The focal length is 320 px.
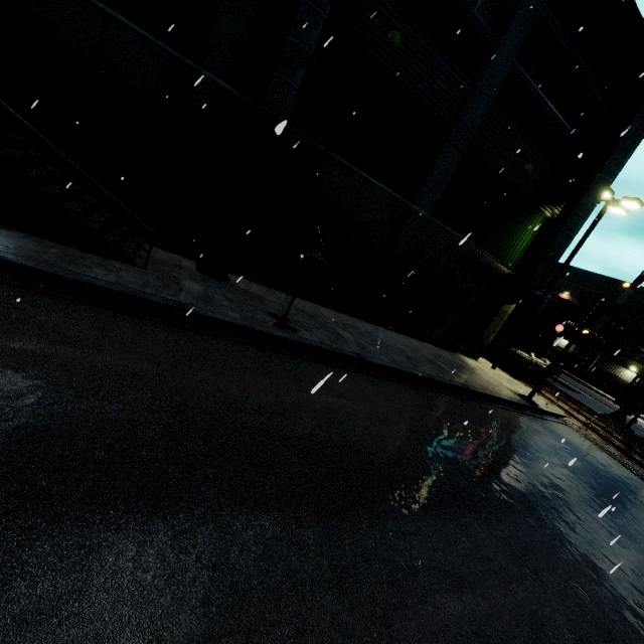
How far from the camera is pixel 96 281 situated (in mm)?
6172

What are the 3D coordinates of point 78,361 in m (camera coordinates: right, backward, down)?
(-3.39, -4.49, 0.55)

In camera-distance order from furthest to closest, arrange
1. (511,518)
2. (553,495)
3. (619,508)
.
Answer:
(619,508)
(553,495)
(511,518)

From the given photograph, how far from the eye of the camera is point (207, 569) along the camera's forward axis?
291 cm

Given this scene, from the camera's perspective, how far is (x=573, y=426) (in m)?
14.8

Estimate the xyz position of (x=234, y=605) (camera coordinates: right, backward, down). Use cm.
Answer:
(-75, -276, 243)

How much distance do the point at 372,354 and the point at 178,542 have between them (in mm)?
7790

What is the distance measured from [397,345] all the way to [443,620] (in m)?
9.68

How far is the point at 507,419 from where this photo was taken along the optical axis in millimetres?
11508

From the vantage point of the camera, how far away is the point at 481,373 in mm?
15328

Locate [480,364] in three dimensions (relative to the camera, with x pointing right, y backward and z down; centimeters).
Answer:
(858, -1744, 232)

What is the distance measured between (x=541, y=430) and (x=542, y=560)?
854 cm

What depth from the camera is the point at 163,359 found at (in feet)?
17.8

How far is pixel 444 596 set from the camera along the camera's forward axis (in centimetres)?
378

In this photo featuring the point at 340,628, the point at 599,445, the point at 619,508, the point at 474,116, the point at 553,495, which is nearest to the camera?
the point at 340,628

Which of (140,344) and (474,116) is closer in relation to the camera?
(140,344)

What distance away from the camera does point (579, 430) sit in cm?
1462

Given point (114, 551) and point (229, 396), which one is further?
point (229, 396)

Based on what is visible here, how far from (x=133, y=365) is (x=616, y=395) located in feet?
170

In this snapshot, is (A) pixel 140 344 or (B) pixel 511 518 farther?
(B) pixel 511 518

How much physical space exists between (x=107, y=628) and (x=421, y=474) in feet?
16.1

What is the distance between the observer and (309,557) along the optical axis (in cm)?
345

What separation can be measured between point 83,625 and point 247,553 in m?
1.33
